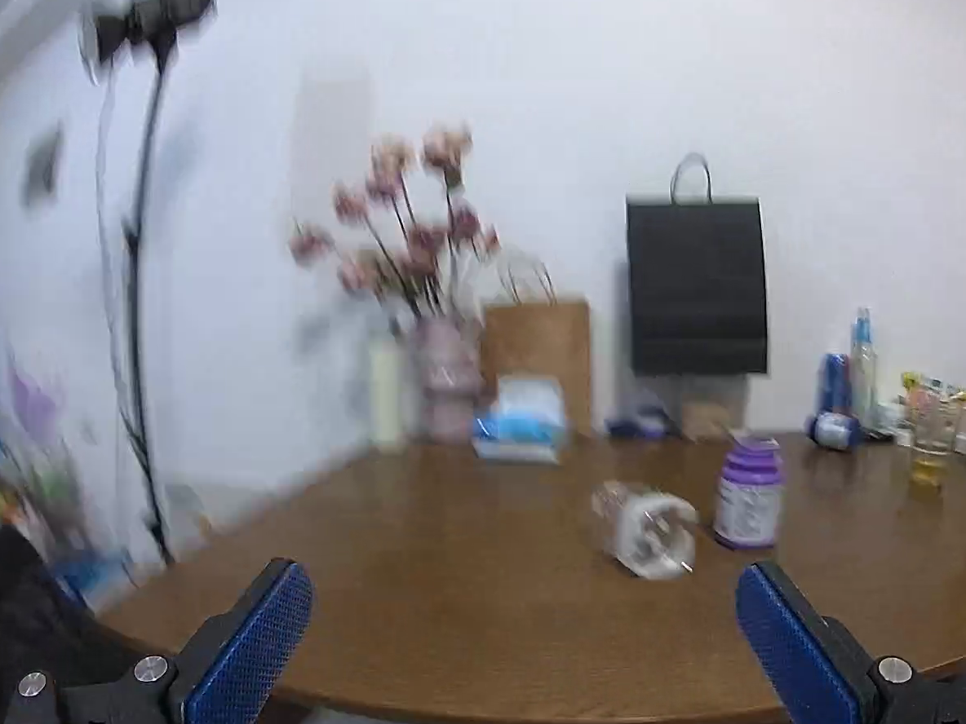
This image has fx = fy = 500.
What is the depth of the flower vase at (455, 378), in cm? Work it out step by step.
Real span ≈ 11.3 cm
Endpoints: (420, 382), (480, 376)
Span in pixels = √((480 − 420)² + (382 − 376)²) = 60 px
Depth = focal length × real span ÷ span in pixels = 500 × 11.3 ÷ 60 = 94.2 cm
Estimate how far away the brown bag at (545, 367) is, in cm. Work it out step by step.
Real span ≈ 20.8 cm
Endpoints: (482, 369), (590, 366)
Span in pixels = √((590 − 482)² + (369 − 366)²) = 108 px
Depth = focal length × real span ÷ span in pixels = 500 × 20.8 ÷ 108 = 96.3 cm
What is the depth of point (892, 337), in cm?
90.1
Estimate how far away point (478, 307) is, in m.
1.001
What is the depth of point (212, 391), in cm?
111.7
